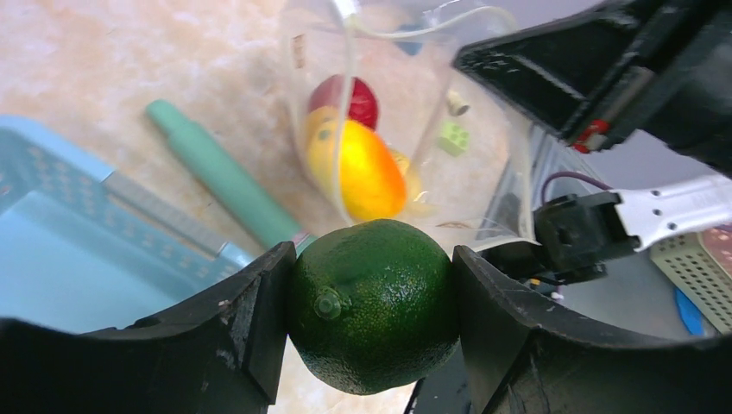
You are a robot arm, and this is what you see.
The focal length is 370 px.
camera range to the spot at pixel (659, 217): 36.0 cm
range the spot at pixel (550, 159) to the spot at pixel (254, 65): 48.7 cm
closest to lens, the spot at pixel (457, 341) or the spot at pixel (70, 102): The spot at pixel (457, 341)
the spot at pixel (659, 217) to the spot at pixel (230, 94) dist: 44.1 cm
